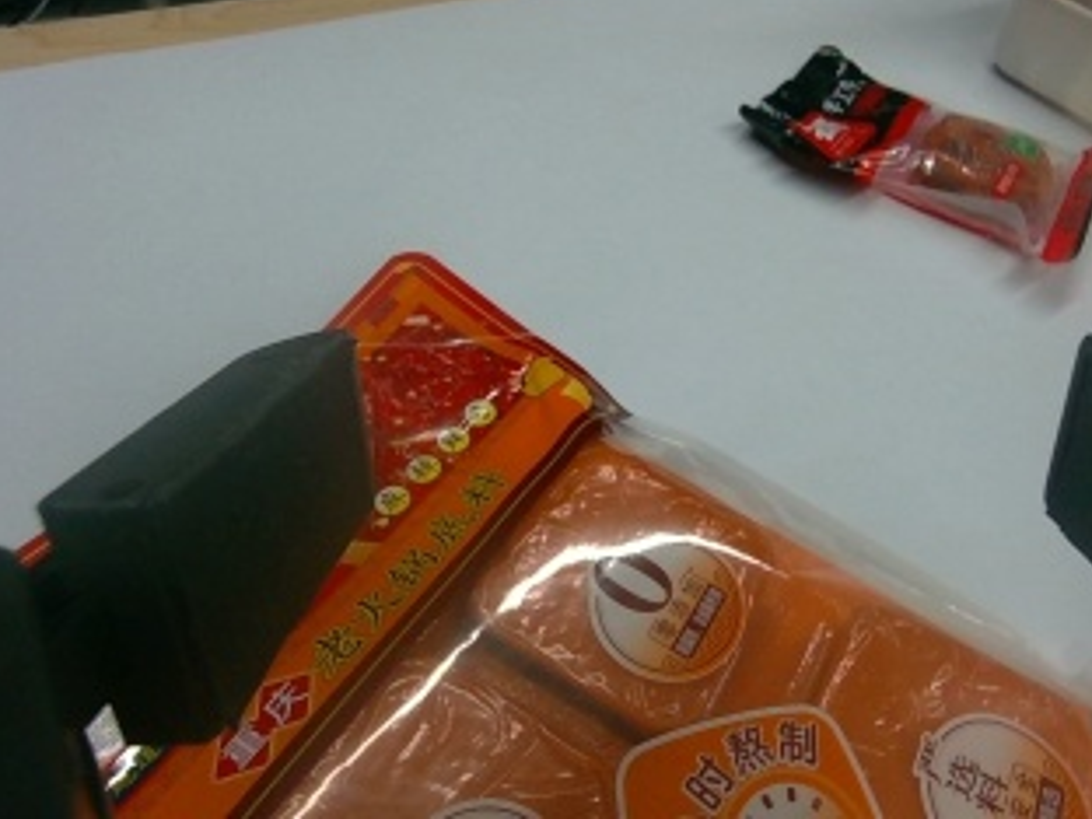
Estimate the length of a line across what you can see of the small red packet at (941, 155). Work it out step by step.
Actual size ≈ 14.9 cm
Opposite edges: (770, 94), (1090, 208)
Apparent size = √((1090 - 770)² + (208 - 94)²) = 340 px
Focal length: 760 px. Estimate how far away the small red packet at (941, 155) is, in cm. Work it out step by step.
Depth = focal length · actual size / apparent size = 760 · 14.9 / 340 = 33.3 cm
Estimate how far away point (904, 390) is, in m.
0.26
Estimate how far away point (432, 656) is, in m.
0.16
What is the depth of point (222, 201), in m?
0.26
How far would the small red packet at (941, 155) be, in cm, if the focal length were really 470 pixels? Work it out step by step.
Depth = focal length · actual size / apparent size = 470 · 14.9 / 340 = 20.6 cm
